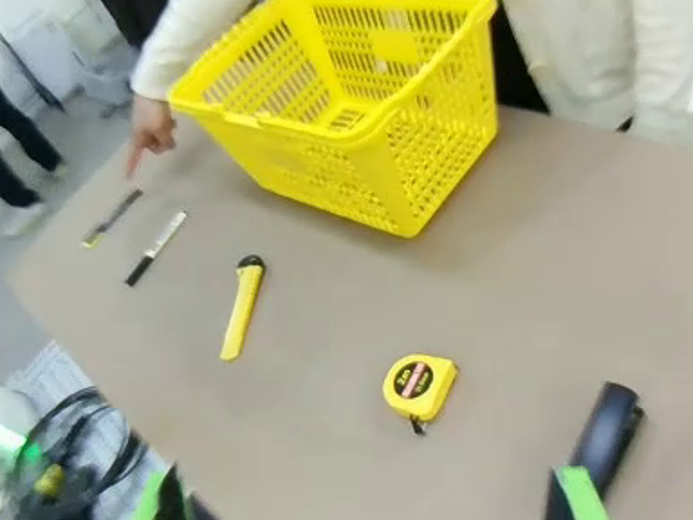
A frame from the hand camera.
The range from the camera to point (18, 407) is 87 centimetres.
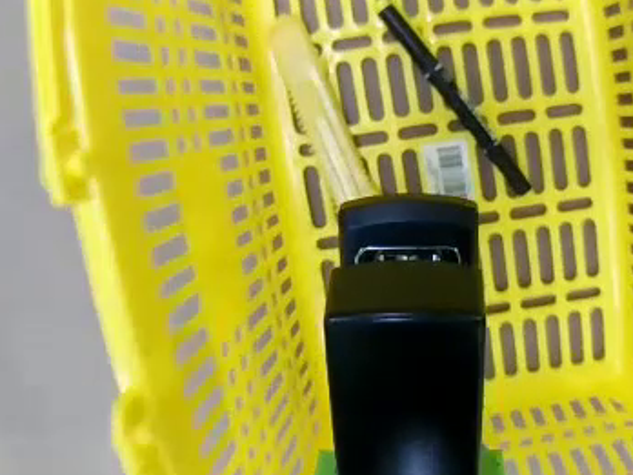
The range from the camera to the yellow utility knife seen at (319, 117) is 30 centimetres.
